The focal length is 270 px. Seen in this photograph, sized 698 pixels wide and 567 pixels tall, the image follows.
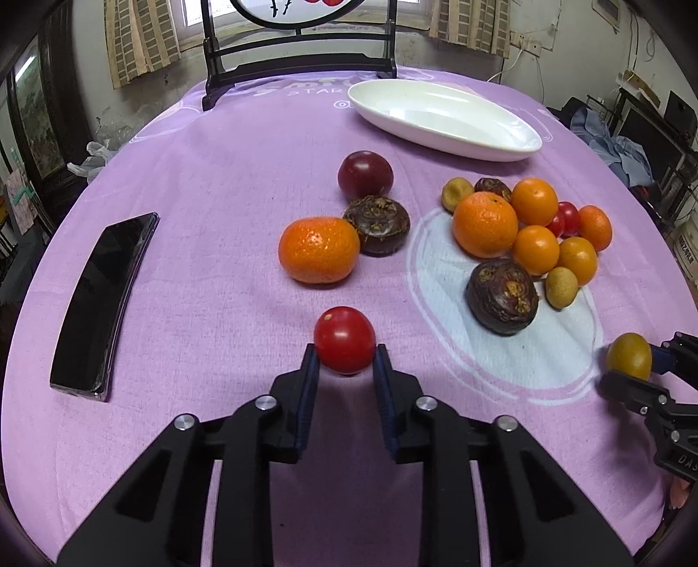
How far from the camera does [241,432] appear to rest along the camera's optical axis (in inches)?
2.51

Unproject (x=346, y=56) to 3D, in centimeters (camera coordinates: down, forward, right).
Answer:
(-43.5, 36.7, 0.2)

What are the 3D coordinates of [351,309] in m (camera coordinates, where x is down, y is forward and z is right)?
(0.010, 0.118, 0.003)

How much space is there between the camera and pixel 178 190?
0.668ft

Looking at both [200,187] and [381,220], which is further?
[200,187]

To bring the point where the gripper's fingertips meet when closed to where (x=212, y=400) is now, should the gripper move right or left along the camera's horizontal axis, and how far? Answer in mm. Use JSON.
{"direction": "left", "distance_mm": 65}

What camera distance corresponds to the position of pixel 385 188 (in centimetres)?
17.6

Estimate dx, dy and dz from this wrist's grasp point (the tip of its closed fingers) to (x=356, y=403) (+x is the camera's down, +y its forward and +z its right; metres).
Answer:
(0.018, -0.016, 0.005)

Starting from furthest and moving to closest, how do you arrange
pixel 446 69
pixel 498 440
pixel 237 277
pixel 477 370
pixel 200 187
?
pixel 446 69 → pixel 200 187 → pixel 237 277 → pixel 477 370 → pixel 498 440

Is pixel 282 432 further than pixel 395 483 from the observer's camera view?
No

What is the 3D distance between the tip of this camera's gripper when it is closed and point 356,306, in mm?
28

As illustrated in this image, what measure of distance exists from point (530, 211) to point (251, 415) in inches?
7.74

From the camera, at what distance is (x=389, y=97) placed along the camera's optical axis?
0.32 metres

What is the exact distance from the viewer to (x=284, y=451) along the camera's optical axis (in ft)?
0.21

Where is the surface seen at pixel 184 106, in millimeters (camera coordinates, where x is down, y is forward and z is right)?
(-344, 355, -305)

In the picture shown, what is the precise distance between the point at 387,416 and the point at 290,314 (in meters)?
0.08

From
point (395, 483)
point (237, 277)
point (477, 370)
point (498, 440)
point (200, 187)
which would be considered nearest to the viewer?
point (498, 440)

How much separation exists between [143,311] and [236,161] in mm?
165

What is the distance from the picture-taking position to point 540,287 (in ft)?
0.49

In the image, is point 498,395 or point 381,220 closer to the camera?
point 498,395

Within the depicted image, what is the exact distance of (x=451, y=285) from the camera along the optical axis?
150 mm

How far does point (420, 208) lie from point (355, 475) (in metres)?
0.17

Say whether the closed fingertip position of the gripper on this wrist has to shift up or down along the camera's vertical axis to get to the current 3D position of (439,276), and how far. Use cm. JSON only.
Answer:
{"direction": "up", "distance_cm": 4.1}

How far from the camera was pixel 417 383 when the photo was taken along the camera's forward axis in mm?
90

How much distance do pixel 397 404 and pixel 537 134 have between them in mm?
370

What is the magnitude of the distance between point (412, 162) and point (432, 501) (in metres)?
0.25

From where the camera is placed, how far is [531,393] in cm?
11.1
